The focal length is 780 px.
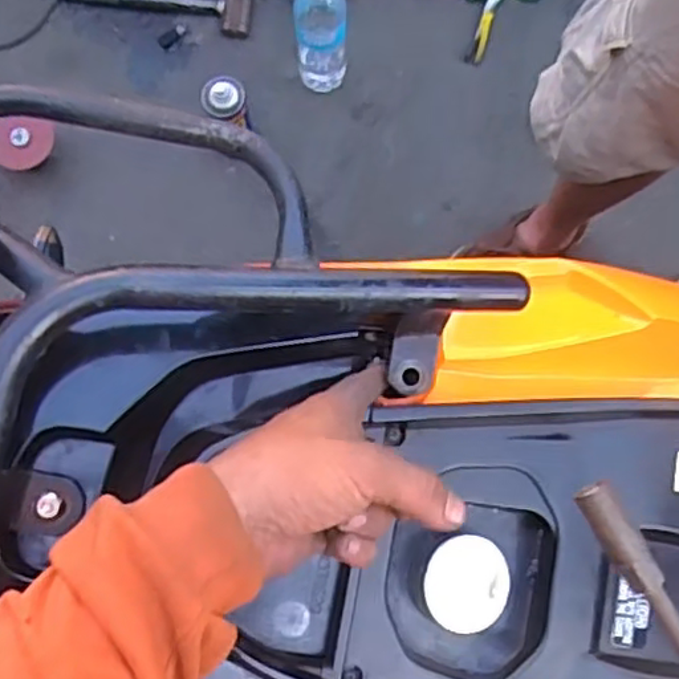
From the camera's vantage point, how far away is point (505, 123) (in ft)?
4.231

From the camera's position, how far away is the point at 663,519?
48.9cm

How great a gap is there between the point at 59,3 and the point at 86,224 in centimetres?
37.1

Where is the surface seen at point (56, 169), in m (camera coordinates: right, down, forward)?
(-0.447, -0.268, 1.235)

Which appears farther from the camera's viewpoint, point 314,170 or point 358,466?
point 314,170

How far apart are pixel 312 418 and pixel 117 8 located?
45.74 inches

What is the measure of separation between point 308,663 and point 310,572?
4.6 centimetres

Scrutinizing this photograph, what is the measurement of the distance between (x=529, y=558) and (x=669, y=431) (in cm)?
11.8

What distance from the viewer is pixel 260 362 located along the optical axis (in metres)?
0.420

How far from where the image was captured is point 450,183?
1.292 meters

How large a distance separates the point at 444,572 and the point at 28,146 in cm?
102.3

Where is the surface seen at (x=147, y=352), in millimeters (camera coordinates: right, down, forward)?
(-96, 6, 389)

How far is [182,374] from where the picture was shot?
0.398 meters

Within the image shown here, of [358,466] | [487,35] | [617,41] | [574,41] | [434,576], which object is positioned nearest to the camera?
[358,466]

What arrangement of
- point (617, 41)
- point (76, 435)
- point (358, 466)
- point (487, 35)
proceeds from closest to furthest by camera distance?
point (358, 466), point (76, 435), point (617, 41), point (487, 35)

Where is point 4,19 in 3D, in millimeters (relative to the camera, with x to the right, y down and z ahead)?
(-547, -522, 1284)

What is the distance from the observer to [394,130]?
1.294m

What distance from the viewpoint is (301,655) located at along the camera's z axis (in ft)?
1.331

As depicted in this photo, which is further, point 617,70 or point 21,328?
point 617,70

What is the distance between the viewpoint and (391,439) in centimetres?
43.7

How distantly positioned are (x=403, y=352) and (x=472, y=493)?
0.102 m

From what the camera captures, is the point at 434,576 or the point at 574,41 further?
the point at 574,41

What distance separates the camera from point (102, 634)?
0.279m
